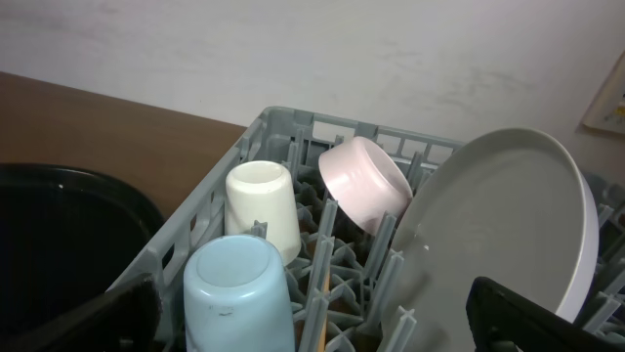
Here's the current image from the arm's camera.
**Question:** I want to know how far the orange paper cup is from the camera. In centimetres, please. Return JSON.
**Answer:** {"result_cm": null}

**Question:** At what distance from the camera does the blue cup appear? In centimetres, please. Return JSON.
**Answer:** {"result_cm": 16.2}

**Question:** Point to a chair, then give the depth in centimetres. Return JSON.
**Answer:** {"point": null, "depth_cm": null}

**Question:** Give the depth of the spot at (411, 121) relative to the camera. In centimetres, please. Return JSON.
**Answer:** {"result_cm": 57.9}

